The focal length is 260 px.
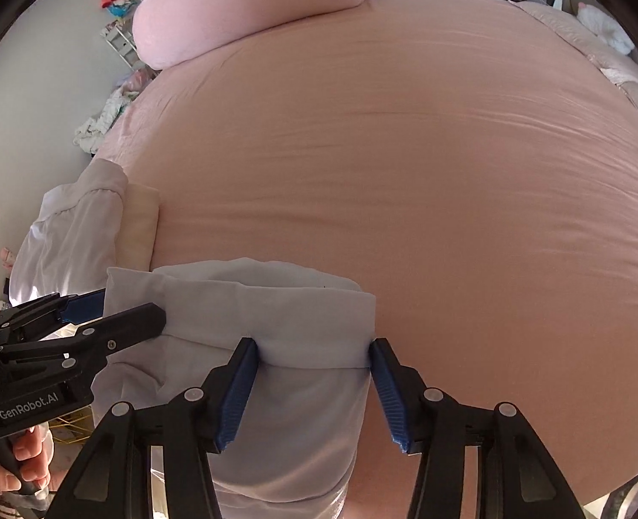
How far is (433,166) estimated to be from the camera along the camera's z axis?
0.686 feet

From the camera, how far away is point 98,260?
174 millimetres

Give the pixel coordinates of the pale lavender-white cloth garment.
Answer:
(274, 320)

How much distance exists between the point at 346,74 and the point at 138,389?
420mm

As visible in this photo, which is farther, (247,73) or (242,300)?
(247,73)

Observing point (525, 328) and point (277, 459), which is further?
point (525, 328)

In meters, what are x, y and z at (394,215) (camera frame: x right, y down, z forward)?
(0.060, -0.035, 0.202)

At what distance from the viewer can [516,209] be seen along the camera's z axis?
171 millimetres

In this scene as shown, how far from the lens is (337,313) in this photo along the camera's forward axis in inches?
4.48

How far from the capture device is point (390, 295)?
0.586 feet

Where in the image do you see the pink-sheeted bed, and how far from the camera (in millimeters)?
[402, 149], 226 millimeters

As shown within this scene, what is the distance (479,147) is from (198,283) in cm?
25.9

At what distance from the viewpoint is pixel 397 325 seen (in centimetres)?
16.9

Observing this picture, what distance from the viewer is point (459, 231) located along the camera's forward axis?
18.0 cm

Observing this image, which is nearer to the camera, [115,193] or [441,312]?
[441,312]

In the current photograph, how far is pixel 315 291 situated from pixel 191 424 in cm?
7.5

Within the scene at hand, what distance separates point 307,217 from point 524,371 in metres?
0.211

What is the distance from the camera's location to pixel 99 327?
0.303 feet

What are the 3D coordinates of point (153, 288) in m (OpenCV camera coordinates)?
(-0.094, 0.016, 0.128)
